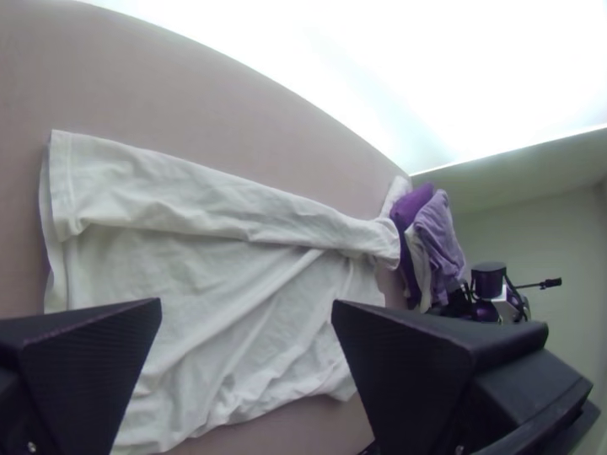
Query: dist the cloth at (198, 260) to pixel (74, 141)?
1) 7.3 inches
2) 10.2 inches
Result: 1)
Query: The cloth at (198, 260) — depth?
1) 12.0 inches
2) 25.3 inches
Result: 1)
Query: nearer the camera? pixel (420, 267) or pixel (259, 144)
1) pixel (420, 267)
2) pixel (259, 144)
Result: 2)
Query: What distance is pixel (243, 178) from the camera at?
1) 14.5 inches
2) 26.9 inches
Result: 1)
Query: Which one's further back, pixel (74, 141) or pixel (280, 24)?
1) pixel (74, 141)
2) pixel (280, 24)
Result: 2)
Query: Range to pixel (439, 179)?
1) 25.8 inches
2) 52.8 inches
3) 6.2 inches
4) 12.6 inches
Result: 2)
